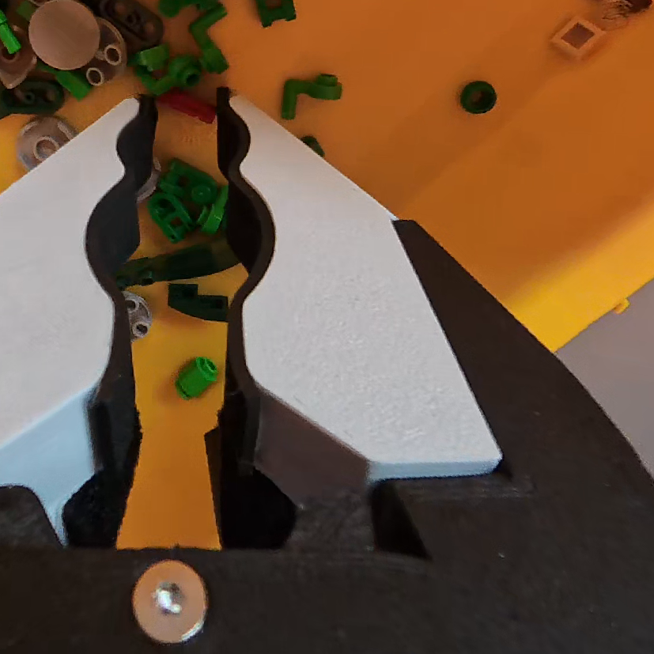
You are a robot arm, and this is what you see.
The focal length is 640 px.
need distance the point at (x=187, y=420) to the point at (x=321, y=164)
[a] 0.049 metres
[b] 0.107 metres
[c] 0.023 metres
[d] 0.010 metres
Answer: b
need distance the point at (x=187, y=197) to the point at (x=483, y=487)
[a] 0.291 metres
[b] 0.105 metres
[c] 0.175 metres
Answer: b
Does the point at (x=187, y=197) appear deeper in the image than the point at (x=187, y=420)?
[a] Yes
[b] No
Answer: b
